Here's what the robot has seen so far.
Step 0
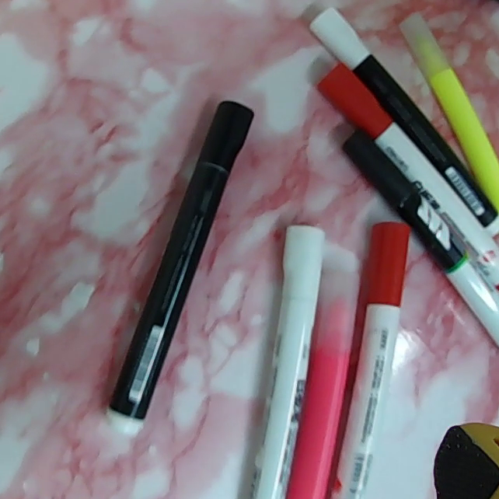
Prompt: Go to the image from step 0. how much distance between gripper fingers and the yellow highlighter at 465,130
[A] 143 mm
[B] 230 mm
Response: B

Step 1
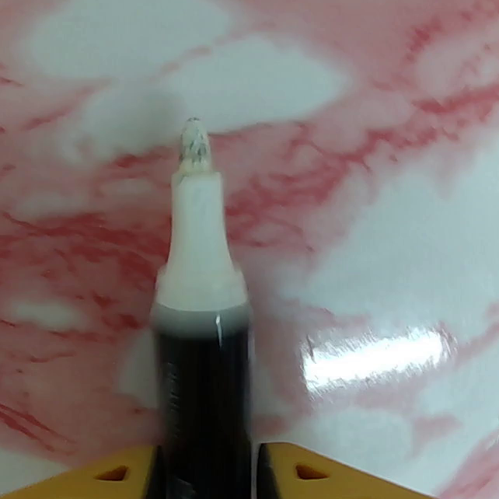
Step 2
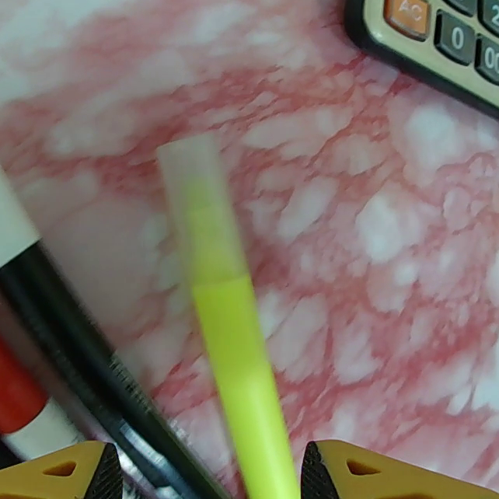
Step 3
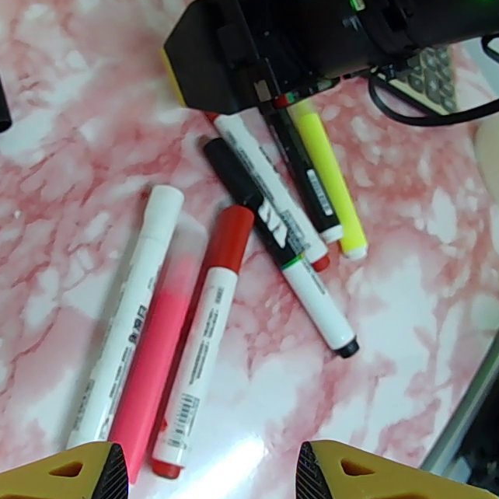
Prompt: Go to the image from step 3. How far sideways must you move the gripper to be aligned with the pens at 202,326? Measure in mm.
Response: Right: 8 mm

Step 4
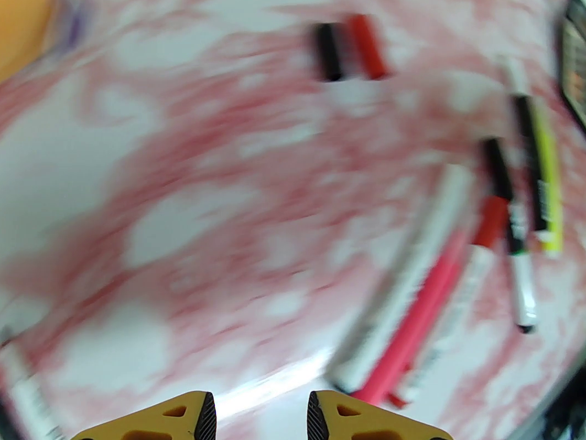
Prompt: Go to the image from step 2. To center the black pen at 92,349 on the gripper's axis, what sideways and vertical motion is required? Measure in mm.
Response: Left: 20 mm, up: 2 mm

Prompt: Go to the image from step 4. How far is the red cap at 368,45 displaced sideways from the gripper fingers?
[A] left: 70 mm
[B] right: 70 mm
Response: B

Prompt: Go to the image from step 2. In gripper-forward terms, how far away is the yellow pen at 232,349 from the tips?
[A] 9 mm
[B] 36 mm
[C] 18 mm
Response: B

